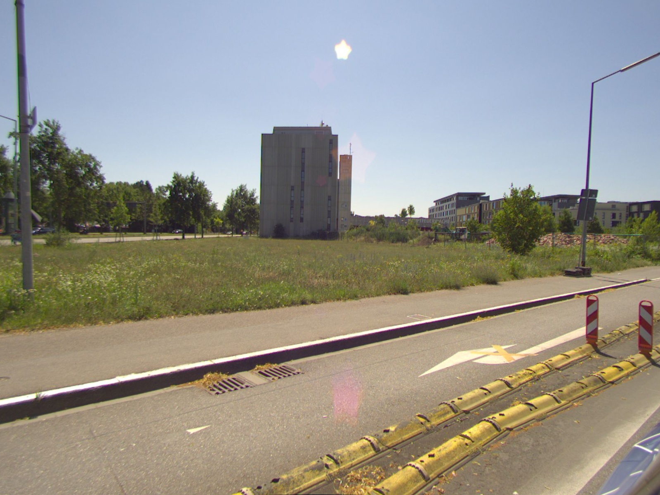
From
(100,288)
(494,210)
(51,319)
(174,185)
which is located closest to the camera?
(51,319)

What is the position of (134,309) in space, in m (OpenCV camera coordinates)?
(-3.13, 0.96, 6.47)

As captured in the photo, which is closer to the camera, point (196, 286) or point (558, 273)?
point (196, 286)

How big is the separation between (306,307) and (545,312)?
17.2 feet

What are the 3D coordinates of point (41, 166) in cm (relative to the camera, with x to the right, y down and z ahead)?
(-2520, -681, 3505)

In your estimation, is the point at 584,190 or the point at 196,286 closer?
the point at 196,286

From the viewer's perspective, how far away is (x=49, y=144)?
117 feet

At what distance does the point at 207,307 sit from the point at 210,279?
9.14 ft

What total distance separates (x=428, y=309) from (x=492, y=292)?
3575 mm

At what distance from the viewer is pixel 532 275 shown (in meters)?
15.5

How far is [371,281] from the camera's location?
10703 millimetres

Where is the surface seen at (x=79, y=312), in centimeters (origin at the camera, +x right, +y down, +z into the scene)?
(-385, 96, 619)

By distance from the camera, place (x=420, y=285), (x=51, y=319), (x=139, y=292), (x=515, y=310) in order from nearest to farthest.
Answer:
(x=51, y=319), (x=139, y=292), (x=515, y=310), (x=420, y=285)

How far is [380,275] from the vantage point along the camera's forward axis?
36.2ft

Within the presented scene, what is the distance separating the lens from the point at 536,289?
1185cm

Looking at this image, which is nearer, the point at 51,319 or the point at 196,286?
the point at 51,319

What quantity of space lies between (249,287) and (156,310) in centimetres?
206

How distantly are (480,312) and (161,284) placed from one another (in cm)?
685

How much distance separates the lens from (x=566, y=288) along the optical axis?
12441 mm

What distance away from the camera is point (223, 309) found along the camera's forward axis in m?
7.27

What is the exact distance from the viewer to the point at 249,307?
295 inches

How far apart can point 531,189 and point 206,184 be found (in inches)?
2350

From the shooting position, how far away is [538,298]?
34.2 ft
